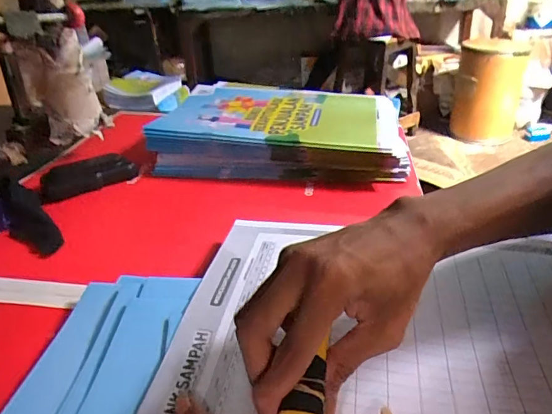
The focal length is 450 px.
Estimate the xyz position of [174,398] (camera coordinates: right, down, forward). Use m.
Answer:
(-0.061, 0.115, 0.273)

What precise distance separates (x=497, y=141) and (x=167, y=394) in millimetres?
2805

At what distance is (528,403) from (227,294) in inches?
8.20

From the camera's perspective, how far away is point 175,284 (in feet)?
1.17

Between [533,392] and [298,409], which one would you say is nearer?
[298,409]

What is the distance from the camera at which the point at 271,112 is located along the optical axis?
0.67 m

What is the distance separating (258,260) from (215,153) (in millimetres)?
227

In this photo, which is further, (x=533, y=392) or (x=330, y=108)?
(x=330, y=108)

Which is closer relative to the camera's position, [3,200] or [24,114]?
[3,200]

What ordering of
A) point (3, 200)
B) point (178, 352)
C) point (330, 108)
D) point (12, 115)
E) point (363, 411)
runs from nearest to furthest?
point (363, 411)
point (178, 352)
point (3, 200)
point (12, 115)
point (330, 108)

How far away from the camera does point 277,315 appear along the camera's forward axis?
248 mm

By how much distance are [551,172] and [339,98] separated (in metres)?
0.46

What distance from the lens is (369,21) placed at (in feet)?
7.55

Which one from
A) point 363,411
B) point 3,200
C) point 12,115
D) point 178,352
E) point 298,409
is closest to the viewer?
point 298,409

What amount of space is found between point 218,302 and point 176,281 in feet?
0.15

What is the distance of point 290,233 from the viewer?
41.8 centimetres

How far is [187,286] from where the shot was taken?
35.4cm

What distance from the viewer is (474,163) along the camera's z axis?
2.60 m

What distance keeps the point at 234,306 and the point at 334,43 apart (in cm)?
254.5

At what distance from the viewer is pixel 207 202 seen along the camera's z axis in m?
0.57

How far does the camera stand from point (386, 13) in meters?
2.36

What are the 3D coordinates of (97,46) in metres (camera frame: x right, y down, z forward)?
(-0.768, -0.692, 1.923)

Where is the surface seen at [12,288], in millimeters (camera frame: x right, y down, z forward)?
(-226, 70, 392)
